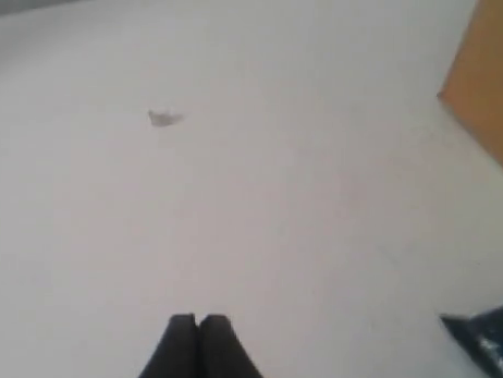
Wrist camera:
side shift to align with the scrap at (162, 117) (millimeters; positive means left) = 24
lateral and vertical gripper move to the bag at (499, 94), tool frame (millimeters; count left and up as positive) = [-176, 25]
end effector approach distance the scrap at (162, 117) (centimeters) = 32.8
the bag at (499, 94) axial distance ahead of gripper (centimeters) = 21.6
